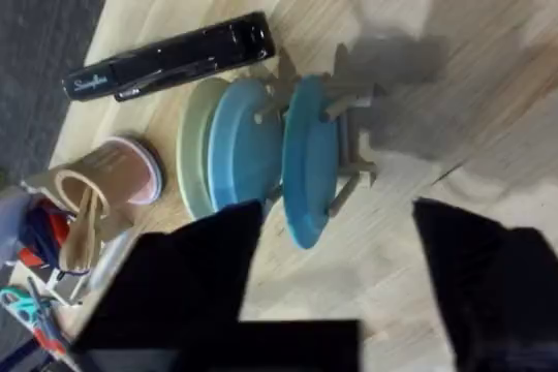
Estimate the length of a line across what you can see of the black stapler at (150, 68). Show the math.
True size ~ 17.9 cm
Opposite edges: (67, 94), (270, 32)
Size in the image = sqrt((270 - 67)**2 + (94 - 32)**2) = 212 px
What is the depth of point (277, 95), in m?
0.295
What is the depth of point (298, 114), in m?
0.205
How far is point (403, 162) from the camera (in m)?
0.305
